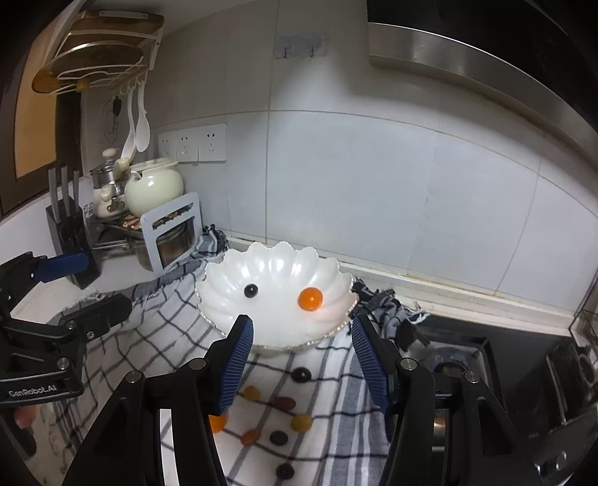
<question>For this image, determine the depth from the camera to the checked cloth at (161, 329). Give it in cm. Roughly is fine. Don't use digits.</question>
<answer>thirty-six centimetres</answer>
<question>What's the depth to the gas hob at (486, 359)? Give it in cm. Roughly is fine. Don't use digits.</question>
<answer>twenty-seven centimetres</answer>
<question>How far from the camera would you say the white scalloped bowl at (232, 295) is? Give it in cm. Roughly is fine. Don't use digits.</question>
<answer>forty-four centimetres</answer>
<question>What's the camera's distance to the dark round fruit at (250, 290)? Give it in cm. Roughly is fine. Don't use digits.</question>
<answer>forty-four centimetres</answer>
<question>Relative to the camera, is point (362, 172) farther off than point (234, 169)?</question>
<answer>no</answer>
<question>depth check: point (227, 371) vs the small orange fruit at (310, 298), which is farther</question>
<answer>the small orange fruit at (310, 298)</answer>
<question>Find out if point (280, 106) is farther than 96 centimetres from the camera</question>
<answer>no</answer>
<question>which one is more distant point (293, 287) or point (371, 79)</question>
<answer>point (293, 287)</answer>
